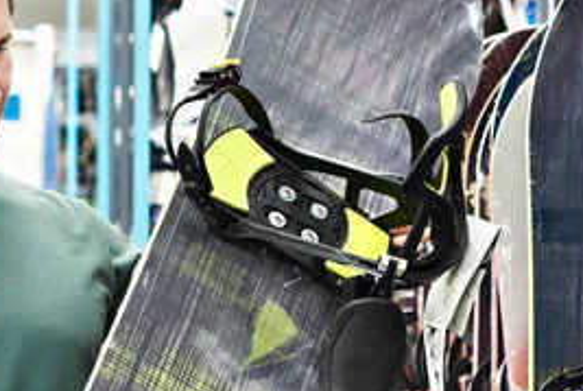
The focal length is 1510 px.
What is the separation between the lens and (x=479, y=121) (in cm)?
209

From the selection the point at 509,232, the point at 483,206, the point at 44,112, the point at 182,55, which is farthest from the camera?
the point at 44,112

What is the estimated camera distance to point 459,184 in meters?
1.48

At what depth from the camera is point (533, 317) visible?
1646 mm

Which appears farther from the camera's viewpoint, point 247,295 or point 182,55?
point 182,55

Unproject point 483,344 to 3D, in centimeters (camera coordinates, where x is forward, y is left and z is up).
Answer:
(204, -26, -20)

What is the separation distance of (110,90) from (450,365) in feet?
7.61

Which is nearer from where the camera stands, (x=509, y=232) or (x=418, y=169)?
(x=418, y=169)

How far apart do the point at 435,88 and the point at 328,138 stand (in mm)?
139

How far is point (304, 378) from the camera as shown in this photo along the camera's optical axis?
162 centimetres

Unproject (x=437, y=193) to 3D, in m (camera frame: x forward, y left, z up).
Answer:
(1.45, -0.14, 0.00)

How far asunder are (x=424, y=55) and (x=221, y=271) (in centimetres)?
37

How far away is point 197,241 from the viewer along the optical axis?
1.65 metres

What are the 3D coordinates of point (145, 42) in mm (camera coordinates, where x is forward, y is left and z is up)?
(3085, 299, 313)

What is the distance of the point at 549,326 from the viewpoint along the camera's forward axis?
165 cm

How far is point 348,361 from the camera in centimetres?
147

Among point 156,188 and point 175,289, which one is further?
point 156,188

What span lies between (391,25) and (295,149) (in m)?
0.32

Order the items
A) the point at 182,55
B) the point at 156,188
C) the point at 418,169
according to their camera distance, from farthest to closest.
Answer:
the point at 156,188
the point at 182,55
the point at 418,169

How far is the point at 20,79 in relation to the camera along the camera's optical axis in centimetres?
1541

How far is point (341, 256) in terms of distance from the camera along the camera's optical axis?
154cm

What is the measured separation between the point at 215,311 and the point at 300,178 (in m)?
0.18

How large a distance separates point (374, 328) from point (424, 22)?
480mm
